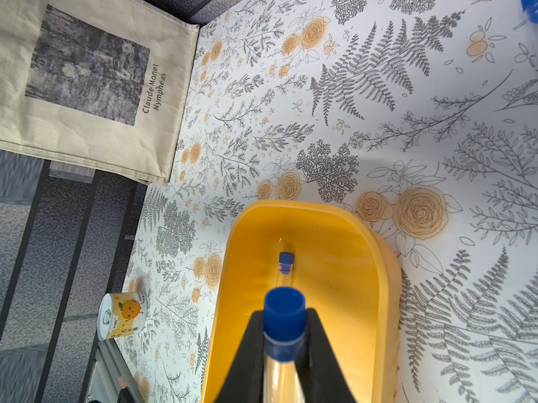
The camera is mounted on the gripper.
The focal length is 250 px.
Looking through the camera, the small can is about 45.5 centimetres away.
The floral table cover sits 25.6 centimetres from the camera.
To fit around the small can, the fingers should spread 8.8 centimetres.
